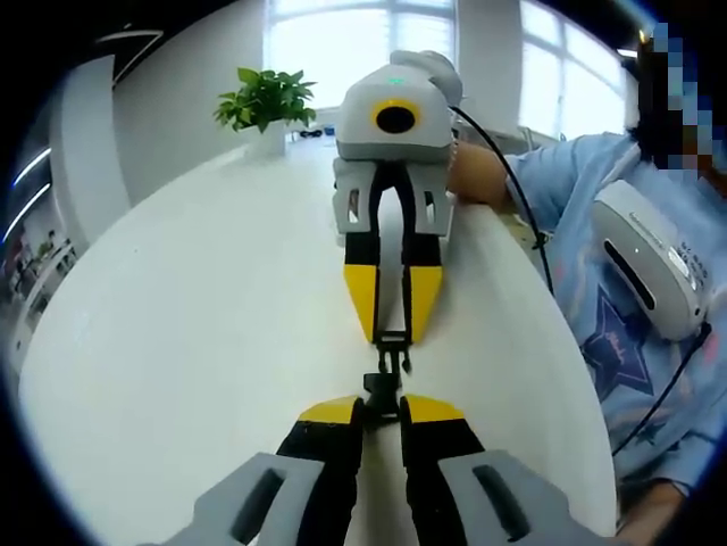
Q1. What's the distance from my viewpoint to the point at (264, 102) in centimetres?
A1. 53 centimeters

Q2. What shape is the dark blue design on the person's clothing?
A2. A star

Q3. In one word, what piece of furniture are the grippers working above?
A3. Table

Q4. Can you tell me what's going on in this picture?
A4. Two grippers with yellow-and-black fingers meet over a white table, holding small black pieces between them, while a person in a light blue top sits on the right and a green plant stands at the back.

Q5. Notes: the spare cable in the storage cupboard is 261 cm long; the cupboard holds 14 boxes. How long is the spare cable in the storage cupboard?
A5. The spare cable is 261 cm long.

